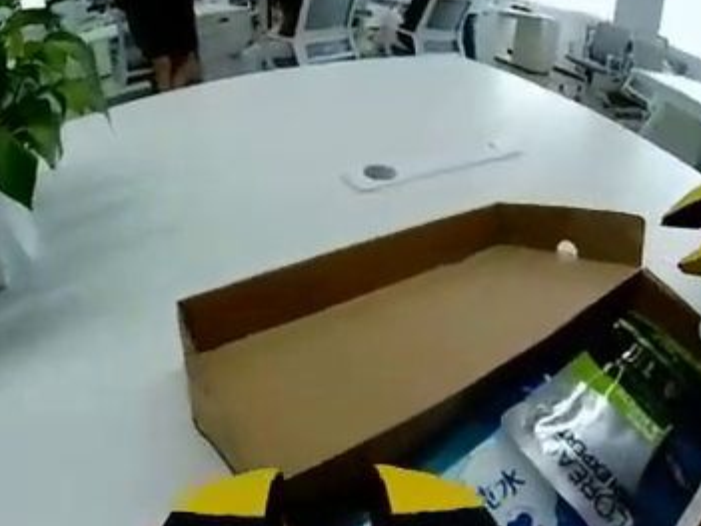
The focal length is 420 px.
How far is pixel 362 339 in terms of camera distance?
0.258m

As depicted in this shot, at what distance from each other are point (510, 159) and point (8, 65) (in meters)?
0.645

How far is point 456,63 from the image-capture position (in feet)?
3.548

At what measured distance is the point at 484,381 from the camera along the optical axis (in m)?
0.192

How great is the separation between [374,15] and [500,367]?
4221 millimetres

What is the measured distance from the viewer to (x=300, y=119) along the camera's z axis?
26.65 inches

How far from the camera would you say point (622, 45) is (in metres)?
3.323

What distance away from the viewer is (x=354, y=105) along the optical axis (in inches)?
28.96

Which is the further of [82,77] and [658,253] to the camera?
[658,253]

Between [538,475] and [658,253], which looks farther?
[658,253]

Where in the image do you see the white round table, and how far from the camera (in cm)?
(36, 409), 25.0 cm

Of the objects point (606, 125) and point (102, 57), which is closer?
point (606, 125)

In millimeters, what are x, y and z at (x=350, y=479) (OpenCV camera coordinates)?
(1, 97, 174)

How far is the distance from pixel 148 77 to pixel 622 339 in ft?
9.963

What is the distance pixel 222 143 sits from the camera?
23.68 inches

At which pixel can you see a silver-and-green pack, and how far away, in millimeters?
(616, 439), 181 millimeters

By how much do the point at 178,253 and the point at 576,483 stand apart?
1.264 feet

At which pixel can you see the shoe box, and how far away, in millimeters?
(256,333), 292 millimeters

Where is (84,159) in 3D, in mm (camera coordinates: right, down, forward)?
(-438, -179, 589)

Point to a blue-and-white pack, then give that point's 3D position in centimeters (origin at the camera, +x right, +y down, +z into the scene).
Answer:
(526, 519), at (9.2, 12.8, 17.3)

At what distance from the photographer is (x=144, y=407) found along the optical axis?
265 millimetres
